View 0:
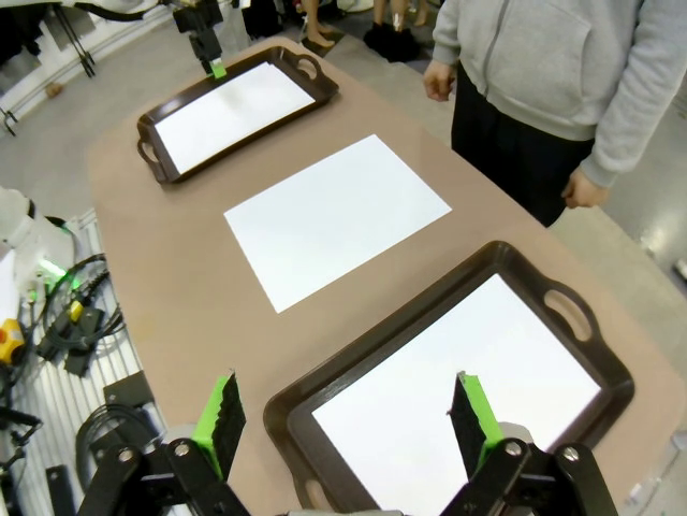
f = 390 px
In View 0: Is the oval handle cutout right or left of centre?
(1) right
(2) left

1

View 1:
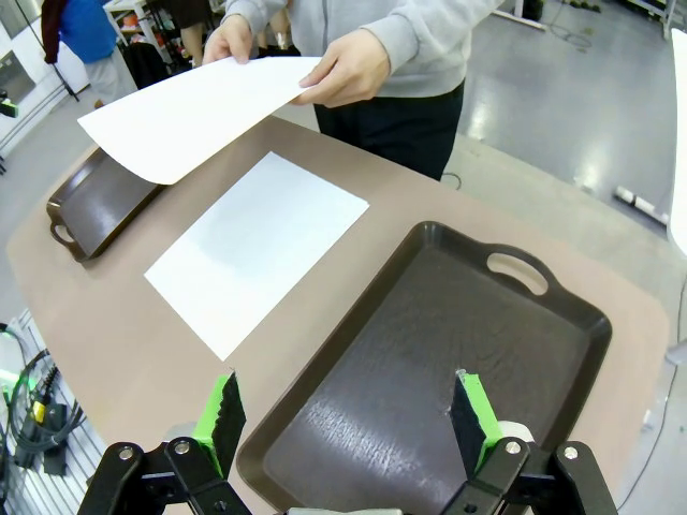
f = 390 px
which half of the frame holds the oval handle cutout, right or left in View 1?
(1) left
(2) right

2

